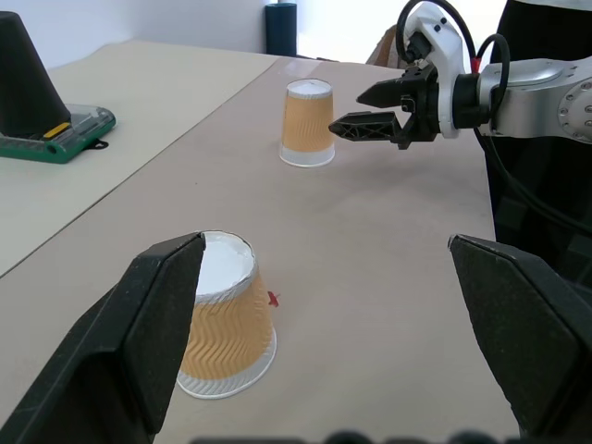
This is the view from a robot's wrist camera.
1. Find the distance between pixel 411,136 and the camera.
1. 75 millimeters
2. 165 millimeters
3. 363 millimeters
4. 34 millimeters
3. 363 millimeters
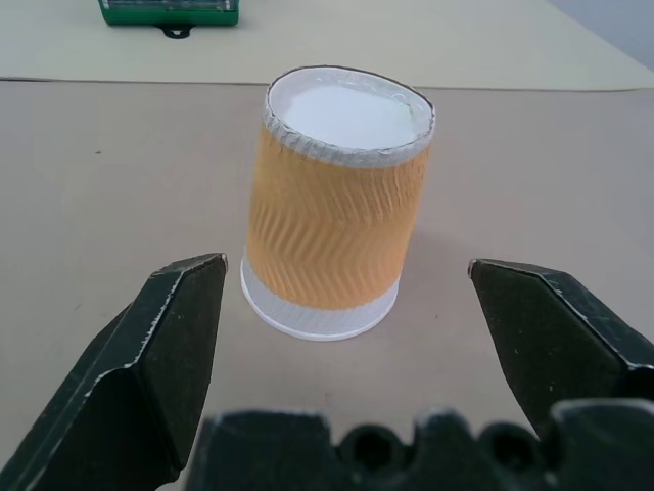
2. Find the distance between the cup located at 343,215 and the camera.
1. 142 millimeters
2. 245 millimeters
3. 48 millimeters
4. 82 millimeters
1. 142 millimeters
